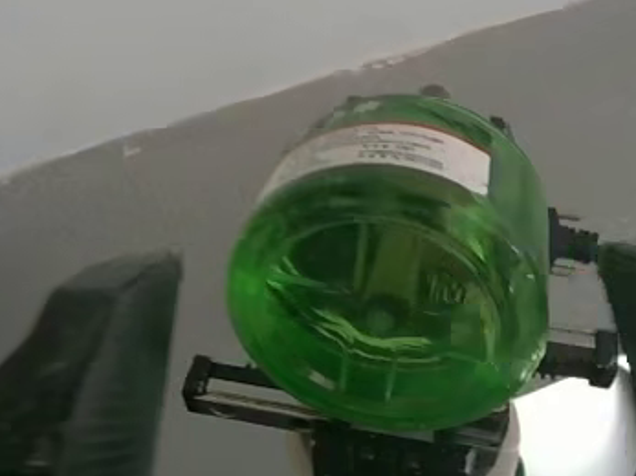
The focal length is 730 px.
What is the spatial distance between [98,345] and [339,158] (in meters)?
0.05

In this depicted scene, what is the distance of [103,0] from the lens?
1.363 feet

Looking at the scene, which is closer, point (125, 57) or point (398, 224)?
point (398, 224)

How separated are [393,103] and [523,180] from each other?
2.7cm

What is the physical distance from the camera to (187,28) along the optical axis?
0.49 metres

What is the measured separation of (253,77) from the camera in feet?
2.14

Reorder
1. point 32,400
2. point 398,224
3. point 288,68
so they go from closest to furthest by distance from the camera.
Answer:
point 32,400
point 398,224
point 288,68

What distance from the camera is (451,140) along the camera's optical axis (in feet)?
0.39

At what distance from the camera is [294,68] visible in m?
0.66

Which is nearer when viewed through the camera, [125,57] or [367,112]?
[367,112]

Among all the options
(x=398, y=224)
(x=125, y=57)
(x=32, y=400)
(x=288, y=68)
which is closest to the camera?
(x=32, y=400)

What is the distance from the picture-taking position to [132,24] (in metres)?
0.46

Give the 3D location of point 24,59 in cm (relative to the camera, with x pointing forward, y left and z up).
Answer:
(46.1, 18.9, 11.5)

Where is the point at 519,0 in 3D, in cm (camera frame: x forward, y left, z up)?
(67.3, -18.8, 22.5)

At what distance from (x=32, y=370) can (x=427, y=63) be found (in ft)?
2.08

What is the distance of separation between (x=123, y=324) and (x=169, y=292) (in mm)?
24

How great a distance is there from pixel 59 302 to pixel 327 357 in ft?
0.18

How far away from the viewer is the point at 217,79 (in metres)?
0.62

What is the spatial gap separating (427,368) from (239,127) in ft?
2.00

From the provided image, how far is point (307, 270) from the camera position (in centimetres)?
11.7

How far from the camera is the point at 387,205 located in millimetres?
106

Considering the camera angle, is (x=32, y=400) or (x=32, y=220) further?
(x=32, y=220)

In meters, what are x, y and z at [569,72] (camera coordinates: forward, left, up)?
(0.671, -0.234, 0.157)
